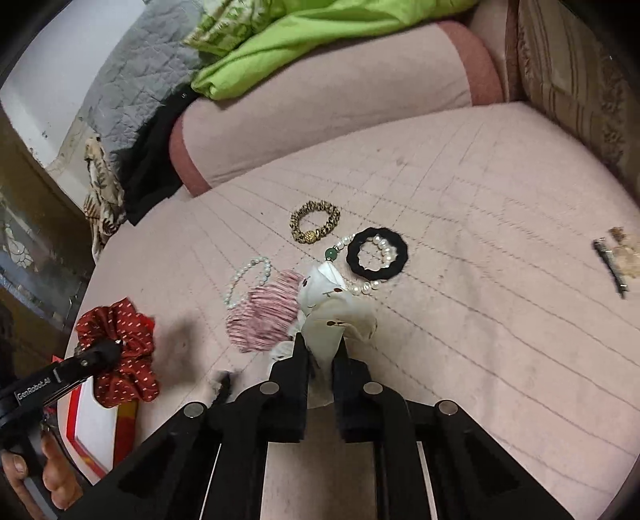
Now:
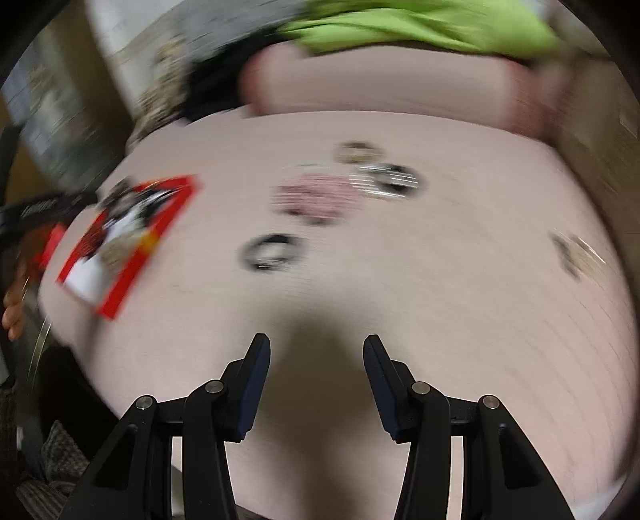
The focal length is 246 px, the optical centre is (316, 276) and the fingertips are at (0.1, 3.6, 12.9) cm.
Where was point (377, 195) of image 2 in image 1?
[351, 291]
